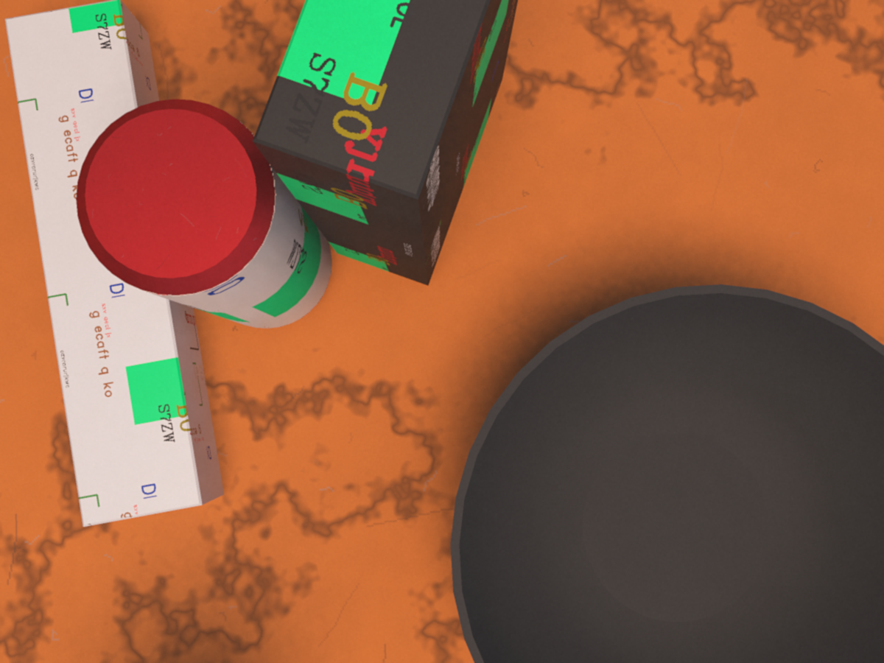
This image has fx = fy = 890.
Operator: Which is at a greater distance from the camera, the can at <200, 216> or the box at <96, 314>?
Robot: the box
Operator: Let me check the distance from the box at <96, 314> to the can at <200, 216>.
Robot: around 12.0 cm
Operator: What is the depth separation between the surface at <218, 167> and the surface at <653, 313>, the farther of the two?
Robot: around 8.4 cm
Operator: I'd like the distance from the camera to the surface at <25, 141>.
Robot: around 33.6 cm
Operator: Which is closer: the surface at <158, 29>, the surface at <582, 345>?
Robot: the surface at <582, 345>
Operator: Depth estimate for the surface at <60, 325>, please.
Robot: around 33.1 cm
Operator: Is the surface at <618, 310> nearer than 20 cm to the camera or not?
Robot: no
